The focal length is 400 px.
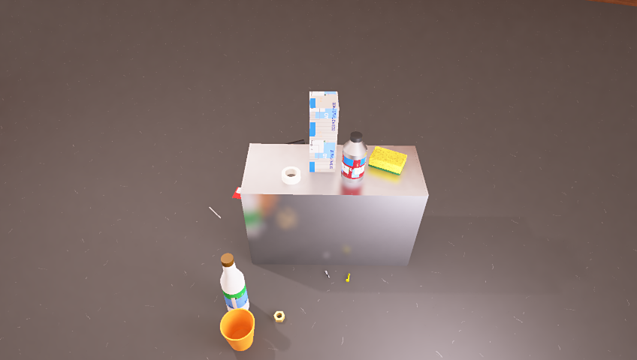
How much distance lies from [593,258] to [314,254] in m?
0.888

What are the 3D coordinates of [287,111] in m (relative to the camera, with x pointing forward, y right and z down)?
(1.838, -0.143, -0.315)

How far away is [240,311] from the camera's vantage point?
103.6 centimetres

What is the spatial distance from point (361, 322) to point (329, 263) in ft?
0.671

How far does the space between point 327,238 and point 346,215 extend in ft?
0.371

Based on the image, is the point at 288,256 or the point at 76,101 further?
the point at 76,101

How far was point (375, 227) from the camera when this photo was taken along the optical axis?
3.653 feet

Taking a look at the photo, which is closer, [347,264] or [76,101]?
[347,264]

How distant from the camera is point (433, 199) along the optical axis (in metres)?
1.451

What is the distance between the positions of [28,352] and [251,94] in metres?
1.314

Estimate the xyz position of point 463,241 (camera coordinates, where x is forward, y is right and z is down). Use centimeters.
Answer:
(131.3, 47.3, 20.3)

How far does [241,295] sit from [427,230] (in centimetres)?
65.0

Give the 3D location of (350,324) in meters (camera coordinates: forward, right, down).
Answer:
(1.100, 0.088, 0.397)

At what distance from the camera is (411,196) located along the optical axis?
1026mm

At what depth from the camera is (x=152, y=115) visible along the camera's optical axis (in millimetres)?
1793

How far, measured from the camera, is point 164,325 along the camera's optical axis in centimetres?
108.9

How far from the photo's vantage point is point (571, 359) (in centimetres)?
104.1

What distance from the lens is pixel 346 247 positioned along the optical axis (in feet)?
3.856

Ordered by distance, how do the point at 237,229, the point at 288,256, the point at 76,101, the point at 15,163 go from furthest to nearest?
the point at 76,101 > the point at 15,163 > the point at 237,229 > the point at 288,256

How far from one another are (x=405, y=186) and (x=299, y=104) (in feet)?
3.157

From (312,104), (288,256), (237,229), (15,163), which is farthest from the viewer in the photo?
(15,163)

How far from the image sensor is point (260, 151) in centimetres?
114.4

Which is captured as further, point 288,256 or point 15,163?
point 15,163
